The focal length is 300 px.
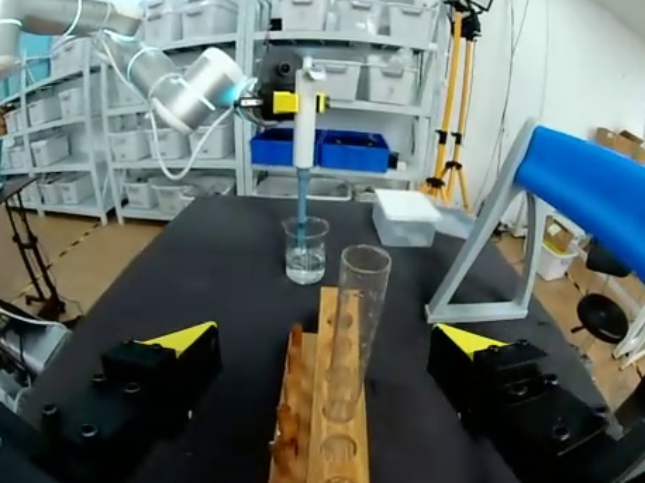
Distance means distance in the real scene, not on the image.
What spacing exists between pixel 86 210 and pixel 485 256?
2.920 meters

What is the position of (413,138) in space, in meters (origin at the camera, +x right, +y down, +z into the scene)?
(0.707, -0.794, 2.139)

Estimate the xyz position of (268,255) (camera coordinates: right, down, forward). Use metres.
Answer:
(-0.091, 0.024, 0.496)

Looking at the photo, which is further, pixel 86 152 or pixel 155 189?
pixel 86 152

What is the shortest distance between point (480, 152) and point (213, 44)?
7.417 ft

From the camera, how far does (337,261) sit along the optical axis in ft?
1.616

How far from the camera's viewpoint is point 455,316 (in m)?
0.361

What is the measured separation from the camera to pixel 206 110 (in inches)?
19.33

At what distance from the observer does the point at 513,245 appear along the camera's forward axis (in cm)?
214.1

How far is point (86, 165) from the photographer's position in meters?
1.845

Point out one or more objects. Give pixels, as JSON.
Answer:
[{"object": "test tube", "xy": [361, 304]}]

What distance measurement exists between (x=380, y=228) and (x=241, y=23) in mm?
1640

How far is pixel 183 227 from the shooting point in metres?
0.562

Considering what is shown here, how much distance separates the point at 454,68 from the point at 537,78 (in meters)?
1.358

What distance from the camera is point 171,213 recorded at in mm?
2027

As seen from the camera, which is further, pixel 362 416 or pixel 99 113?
pixel 99 113

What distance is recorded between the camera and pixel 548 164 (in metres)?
0.211

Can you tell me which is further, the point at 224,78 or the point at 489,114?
the point at 489,114
